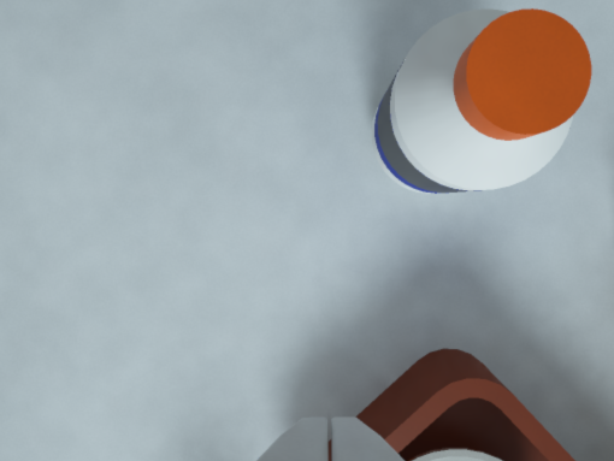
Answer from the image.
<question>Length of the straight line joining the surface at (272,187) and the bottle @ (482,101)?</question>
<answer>0.132 meters</answer>
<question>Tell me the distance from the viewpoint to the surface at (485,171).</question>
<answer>0.155 meters</answer>
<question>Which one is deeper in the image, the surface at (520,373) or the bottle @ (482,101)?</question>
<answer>The surface at (520,373)</answer>
